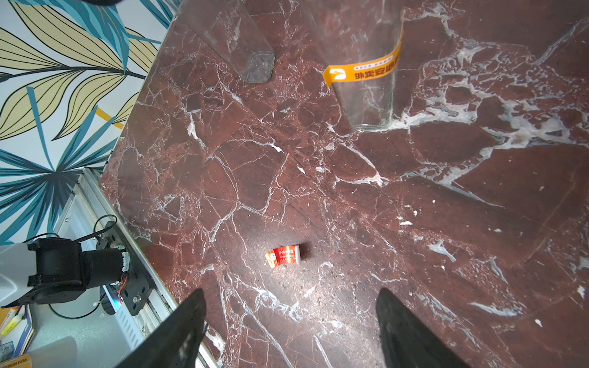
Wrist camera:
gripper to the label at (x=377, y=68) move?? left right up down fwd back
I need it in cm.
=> right 6.3 / up 8.9 / forward 10.8
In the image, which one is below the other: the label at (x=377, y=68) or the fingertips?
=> the fingertips
